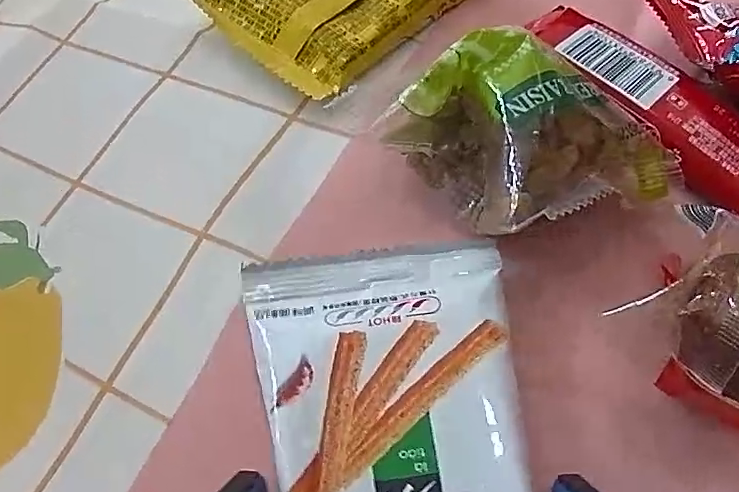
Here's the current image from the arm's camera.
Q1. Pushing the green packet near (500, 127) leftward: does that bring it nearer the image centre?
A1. yes

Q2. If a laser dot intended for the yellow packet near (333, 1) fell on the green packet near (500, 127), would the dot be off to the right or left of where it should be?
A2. right

